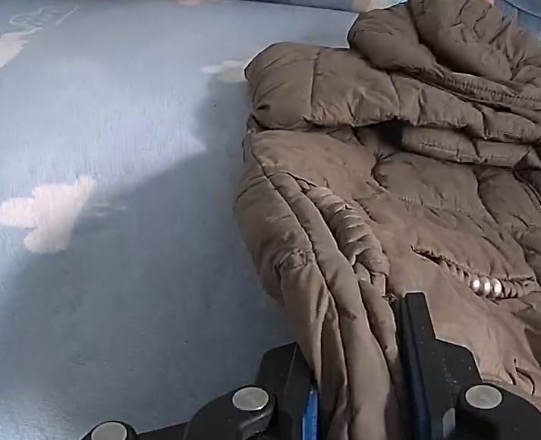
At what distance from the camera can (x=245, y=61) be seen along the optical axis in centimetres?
56.6

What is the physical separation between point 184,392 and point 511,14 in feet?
2.76

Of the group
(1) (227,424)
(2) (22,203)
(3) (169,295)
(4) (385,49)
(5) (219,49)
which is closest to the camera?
(1) (227,424)

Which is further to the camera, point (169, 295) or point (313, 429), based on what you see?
point (169, 295)

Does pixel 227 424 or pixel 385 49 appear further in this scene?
pixel 385 49

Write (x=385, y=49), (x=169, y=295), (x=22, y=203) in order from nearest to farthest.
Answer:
(x=169, y=295) → (x=22, y=203) → (x=385, y=49)

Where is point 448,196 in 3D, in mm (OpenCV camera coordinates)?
(136, -18, 340)

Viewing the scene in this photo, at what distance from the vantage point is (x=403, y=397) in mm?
88

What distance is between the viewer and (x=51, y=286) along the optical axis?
0.968 feet

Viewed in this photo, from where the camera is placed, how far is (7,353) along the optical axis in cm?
25.3

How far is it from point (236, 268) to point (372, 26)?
0.29m

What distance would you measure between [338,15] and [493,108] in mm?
453

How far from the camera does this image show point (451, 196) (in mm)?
340

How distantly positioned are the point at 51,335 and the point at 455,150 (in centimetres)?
34.1

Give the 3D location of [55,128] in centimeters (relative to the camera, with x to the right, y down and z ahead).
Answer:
(-21.9, -8.5, 42.9)

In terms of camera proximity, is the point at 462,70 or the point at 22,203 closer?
the point at 22,203

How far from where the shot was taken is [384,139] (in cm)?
38.7

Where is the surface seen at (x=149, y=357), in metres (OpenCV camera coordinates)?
(-0.074, 0.081, 0.264)

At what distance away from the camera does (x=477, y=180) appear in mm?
366

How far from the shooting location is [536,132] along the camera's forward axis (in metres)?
0.37

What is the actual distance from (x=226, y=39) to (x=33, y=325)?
18.82 inches

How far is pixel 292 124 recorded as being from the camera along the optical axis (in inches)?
14.63

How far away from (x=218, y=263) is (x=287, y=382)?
0.778ft
